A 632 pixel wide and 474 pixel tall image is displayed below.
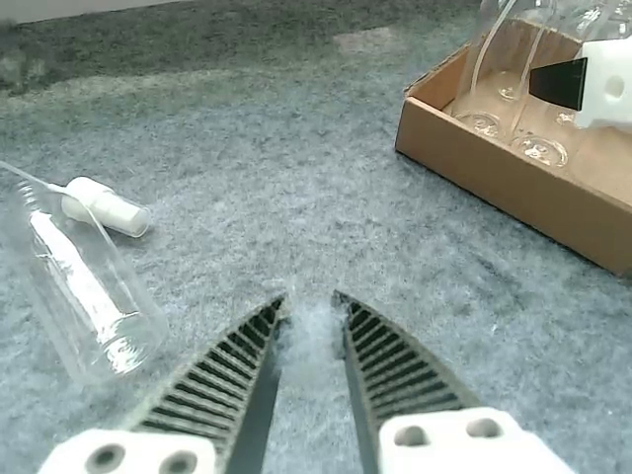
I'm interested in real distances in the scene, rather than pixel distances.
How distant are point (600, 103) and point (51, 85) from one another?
1.129 feet

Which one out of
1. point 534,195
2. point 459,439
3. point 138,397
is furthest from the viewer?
point 534,195

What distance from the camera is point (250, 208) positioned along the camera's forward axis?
0.855 ft

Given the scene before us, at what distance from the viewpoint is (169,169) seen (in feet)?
0.907

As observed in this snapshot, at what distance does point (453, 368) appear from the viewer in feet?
0.683

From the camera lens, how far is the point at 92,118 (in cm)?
30.2

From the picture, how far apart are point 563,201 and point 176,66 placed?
285 mm

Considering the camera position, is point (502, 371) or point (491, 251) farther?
point (491, 251)

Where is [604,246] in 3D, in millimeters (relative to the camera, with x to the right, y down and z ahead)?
(154, 5, 238)

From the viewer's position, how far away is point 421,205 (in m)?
0.270

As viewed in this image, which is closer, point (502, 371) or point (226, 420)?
point (226, 420)

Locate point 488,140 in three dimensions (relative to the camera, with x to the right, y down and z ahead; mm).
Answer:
(95, -53, 246)

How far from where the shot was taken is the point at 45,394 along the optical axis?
190 mm

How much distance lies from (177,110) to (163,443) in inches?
10.89

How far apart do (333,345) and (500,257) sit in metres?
0.163

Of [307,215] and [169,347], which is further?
[307,215]

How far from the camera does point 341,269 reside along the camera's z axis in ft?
0.782

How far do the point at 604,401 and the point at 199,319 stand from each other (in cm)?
19.1

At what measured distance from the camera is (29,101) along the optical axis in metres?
0.309

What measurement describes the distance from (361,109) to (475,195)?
105 millimetres

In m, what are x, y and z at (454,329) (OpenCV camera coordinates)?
(0.069, 0.046, 0.221)

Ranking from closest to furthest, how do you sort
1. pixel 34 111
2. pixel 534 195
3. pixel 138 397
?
pixel 138 397 → pixel 534 195 → pixel 34 111

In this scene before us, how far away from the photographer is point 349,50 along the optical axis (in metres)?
0.372
